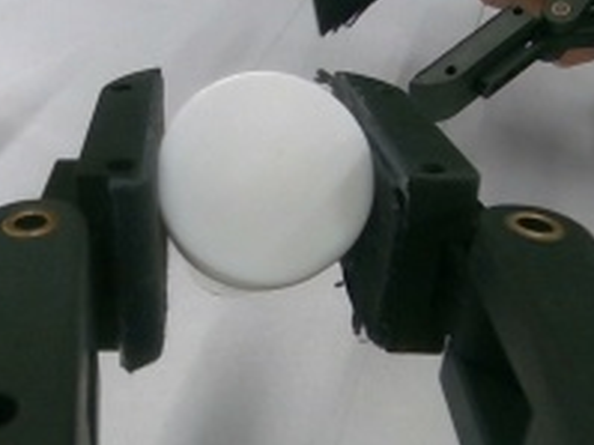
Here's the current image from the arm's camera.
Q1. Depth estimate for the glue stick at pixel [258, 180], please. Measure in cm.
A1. About 9.5 centimetres.

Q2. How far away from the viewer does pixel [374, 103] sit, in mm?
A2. About 106 millimetres.

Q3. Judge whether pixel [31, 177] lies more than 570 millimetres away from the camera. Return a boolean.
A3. False

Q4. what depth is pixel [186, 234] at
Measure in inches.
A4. About 3.6 inches.

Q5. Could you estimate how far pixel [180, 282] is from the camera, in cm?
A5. About 22.6 centimetres.

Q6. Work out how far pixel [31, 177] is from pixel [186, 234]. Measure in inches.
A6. About 6.4 inches.

